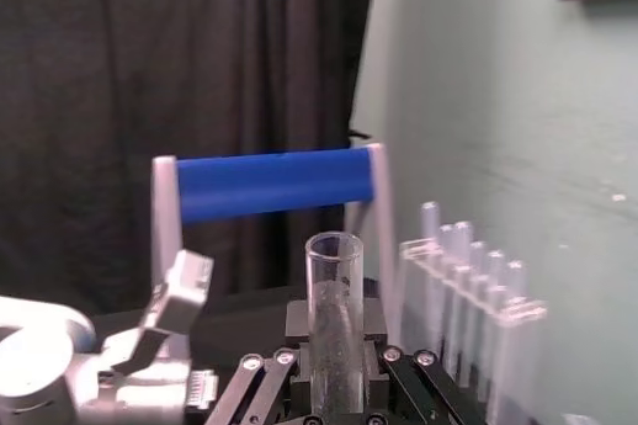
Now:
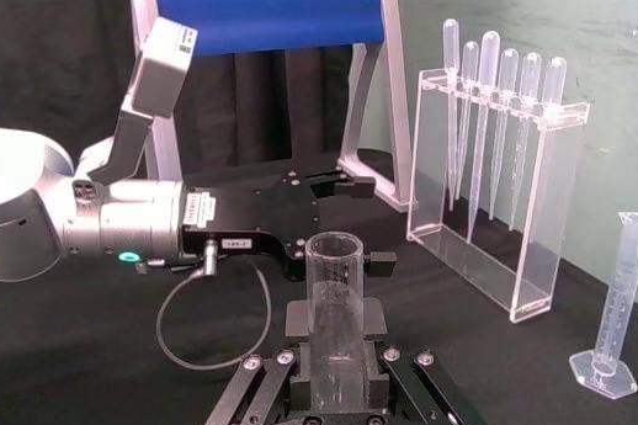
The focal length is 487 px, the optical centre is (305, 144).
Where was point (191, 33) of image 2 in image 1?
[207, 265]
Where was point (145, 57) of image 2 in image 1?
[171, 293]
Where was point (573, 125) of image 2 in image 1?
[531, 320]
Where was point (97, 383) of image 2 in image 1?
out of view
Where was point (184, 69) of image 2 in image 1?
[200, 304]
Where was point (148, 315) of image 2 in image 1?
out of view
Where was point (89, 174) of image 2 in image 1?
[112, 366]
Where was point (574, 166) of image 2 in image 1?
[534, 352]
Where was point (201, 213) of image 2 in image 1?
[203, 393]
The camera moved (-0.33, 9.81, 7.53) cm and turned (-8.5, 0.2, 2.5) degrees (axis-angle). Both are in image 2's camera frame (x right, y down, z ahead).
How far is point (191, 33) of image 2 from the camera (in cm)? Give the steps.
In image 1: (207, 265)
Lens distortion: small
Without the rotation = (207, 265) rotated by (8.5, -0.2, -2.5) degrees = (211, 195)
Parallax in y = 195 - 33 = 162 px
Pixels from centre = 195 - 144 = 51 px
Depth = (focal length · move down - pixels from centre · move ahead) / parallax = (487 · 9.81 - 51 · 7.53) / 162 = (4777.47 - 384.03) / 162 = 4393.44 / 162 = 27.1 cm
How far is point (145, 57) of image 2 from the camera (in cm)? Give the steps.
In image 1: (171, 293)
Lens distortion: small
Without the rotation = (171, 293) rotated by (8.5, -0.2, -2.5) degrees = (179, 222)
Parallax in y = 222 - 57 = 165 px
Pixels from centre = 222 - 144 = 78 px
Depth = (focal length · move down - pixels from centre · move ahead) / parallax = (487 · 9.81 - 78 · 7.53) / 165 = (4777.47 - 587.34) / 165 = 4190.13 / 165 = 25.4 cm
